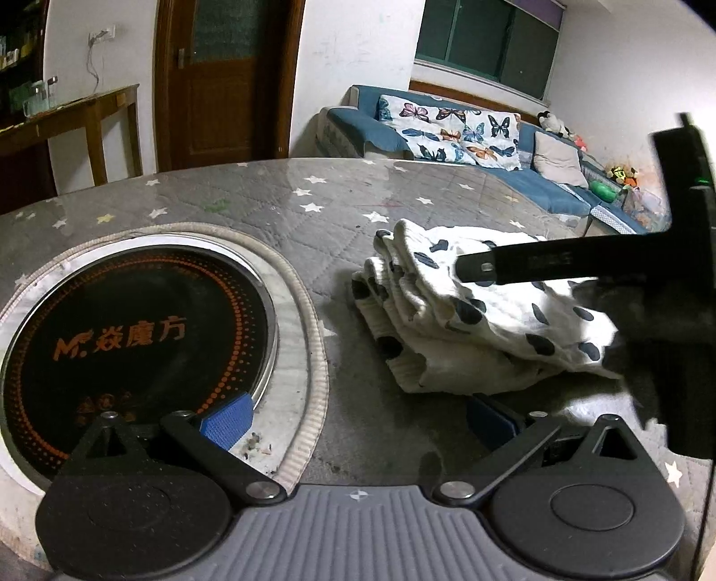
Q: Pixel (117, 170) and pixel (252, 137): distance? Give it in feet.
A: About 3.1ft.
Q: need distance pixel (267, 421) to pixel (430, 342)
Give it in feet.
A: About 0.3ft.
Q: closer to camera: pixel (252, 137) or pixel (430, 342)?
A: Pixel (430, 342).
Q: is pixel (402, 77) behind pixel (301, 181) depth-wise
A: Yes.
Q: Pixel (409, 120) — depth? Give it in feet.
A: About 5.8ft.
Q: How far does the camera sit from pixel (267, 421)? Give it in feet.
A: About 0.5ft.
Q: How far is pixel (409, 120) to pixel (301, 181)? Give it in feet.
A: About 5.7ft.
